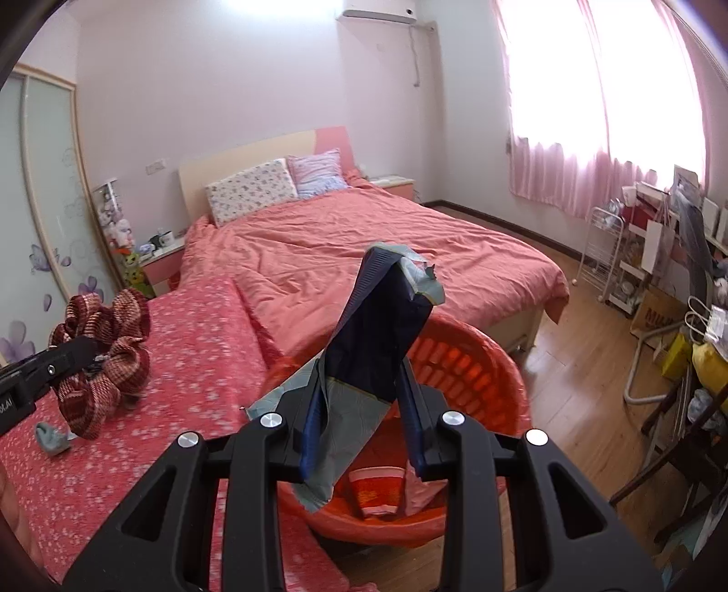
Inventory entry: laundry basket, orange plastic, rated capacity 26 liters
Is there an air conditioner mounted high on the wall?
Yes, a white unit is mounted high on the back wall.
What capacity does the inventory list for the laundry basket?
26 liters
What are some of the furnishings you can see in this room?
Bed, pillows, nightstands, sliding wardrobe, curtains, white rolling rack
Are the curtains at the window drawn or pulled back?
The curtains are drawn across the window, with bright light coming through them.
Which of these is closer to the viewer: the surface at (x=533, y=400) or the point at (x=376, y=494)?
The point at (x=376, y=494).
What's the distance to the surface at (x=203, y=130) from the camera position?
65.8 inches.
